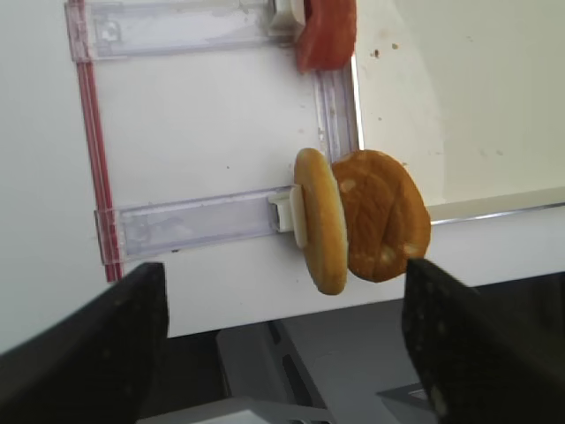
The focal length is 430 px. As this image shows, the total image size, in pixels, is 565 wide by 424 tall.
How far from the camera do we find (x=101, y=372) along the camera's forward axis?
8.1cm

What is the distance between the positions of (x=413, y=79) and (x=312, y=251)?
16.1 centimetres

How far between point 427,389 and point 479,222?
0.27 m

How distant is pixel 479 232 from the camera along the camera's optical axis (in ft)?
1.15

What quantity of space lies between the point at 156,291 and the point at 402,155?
0.26m

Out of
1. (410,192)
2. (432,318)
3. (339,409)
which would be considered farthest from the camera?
(339,409)

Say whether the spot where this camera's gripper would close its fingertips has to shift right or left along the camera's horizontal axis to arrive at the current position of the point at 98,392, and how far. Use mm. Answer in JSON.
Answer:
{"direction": "left", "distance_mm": 35}

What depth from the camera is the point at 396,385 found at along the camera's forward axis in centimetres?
55.2

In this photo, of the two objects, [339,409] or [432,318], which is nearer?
[432,318]

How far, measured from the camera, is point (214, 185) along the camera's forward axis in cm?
31.6

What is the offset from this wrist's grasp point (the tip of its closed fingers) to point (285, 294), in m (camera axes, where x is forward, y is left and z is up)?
(0.208, -0.001, -0.051)

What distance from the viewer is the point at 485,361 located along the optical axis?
0.08m

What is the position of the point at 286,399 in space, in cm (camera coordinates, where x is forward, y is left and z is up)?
(68.9, -0.5, -32.9)

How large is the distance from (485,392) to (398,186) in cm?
18.4

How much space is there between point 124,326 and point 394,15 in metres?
0.31

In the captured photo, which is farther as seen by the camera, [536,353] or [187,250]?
[187,250]

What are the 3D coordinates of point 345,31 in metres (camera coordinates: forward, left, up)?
(0.266, -0.038, 0.098)

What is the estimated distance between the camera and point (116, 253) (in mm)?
308

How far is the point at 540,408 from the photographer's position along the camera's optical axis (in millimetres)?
61

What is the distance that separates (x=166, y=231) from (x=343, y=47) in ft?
0.58

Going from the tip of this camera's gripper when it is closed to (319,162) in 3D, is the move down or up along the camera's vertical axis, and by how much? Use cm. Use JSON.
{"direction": "up", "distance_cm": 4.4}

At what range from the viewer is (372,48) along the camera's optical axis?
1.068ft

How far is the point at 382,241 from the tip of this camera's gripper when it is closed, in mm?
160

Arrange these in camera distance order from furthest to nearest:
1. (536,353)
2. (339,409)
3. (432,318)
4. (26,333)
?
(339,409), (26,333), (432,318), (536,353)

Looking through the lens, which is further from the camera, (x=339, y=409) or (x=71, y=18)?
(x=339, y=409)

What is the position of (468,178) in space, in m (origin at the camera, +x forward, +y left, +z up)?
(0.344, -0.146, 0.010)

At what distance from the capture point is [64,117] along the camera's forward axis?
0.977 ft
